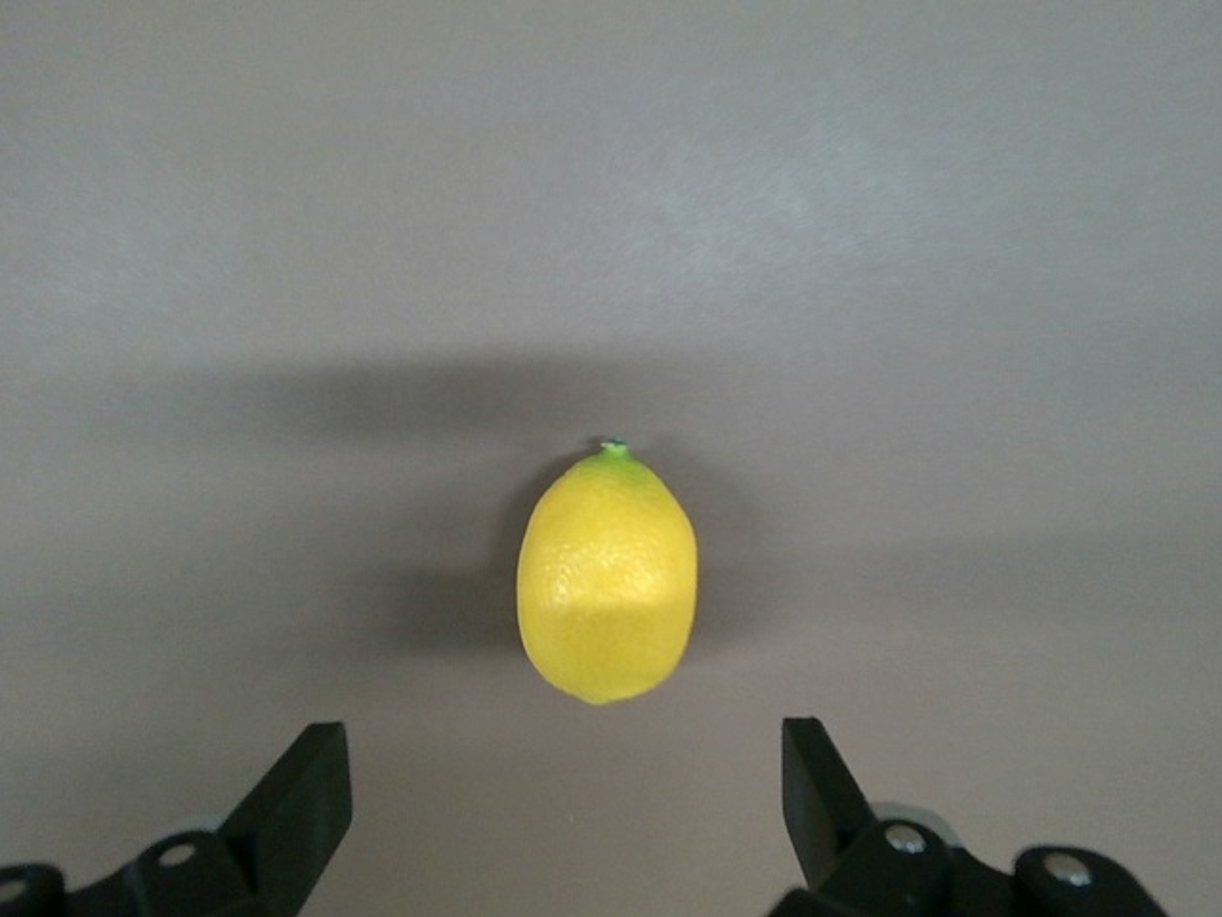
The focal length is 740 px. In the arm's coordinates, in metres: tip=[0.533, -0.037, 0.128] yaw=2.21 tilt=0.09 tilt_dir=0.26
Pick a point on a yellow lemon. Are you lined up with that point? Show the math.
Yellow lemon: pixel (608, 577)
Spot straight below the gripper: (584, 618)
Gap right in the image ≈ 0.007 m
Gap up in the image ≈ 0.013 m
Image right, in the arm's axes = (cos(yaw), sin(yaw)) = (cos(2.21), sin(2.21)) = (-0.597, 0.803)
Image up, in the arm's axes = (-sin(yaw), cos(yaw)) = (-0.803, -0.597)
Move = gap right × image right + gap up × image up = 0.007 × (-0.597, 0.803) + 0.013 × (-0.803, -0.597) = (-0.015, -0.002) m
Target = tip + move = (0.533, -0.037) + (-0.015, -0.002) = (0.518, -0.039) m
Length of the move = √((-0.015)² + (-0.002)²) = 0.015 m
Lined up (within 0.02 m)? 0.015 < 0.02, so yes
